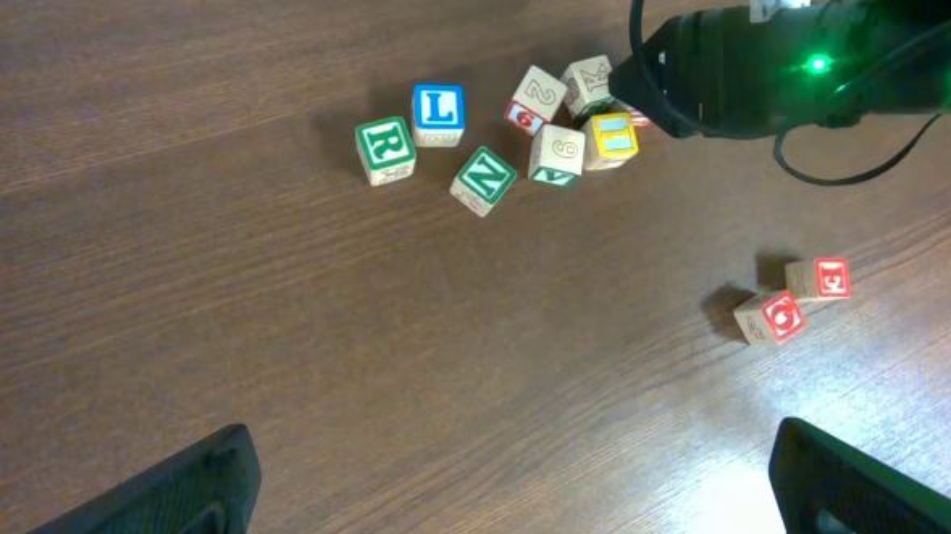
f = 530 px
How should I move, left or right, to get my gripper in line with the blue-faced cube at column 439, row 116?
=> left
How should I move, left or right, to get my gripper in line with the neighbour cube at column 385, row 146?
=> left
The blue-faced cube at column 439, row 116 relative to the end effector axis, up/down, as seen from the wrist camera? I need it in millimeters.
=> 11 up
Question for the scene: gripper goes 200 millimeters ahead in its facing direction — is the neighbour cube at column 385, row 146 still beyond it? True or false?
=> True.
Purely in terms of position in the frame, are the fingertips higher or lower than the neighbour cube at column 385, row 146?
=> Lower.
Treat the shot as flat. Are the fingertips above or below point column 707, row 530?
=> Above.
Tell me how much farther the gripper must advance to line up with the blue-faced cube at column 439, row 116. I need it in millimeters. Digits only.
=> 268
